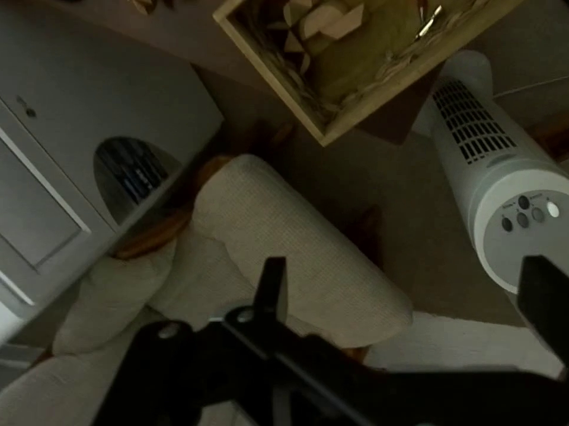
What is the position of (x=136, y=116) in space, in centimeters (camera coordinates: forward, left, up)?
(86.6, 28.3, 18.5)

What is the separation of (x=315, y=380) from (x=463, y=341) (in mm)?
1693

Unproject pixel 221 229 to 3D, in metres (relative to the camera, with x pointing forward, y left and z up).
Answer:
(0.890, 0.124, -0.033)

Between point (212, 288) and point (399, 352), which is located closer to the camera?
point (212, 288)

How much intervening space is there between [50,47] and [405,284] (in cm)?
122.0

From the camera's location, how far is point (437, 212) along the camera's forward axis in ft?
4.360

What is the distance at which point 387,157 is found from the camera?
125.9 centimetres

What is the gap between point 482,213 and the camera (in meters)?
0.523

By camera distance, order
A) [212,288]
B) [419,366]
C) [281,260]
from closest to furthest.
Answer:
[281,260]
[212,288]
[419,366]

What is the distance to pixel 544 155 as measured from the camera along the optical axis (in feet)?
1.773

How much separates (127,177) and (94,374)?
1.359ft

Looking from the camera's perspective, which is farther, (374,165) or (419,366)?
(419,366)

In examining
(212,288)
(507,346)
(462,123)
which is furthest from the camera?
(507,346)

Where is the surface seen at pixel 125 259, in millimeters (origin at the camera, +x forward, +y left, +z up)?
(773, 271, -80)

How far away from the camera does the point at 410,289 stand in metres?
1.507

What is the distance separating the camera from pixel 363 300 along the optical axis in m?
0.922

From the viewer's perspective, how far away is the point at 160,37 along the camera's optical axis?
2.025 feet

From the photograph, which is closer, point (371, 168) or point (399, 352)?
point (371, 168)

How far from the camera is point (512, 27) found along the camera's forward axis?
1.032 meters

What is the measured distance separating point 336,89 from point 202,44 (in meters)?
0.195

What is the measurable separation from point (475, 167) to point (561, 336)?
49.5cm

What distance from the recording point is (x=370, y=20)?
0.563m

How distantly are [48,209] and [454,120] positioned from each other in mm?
665
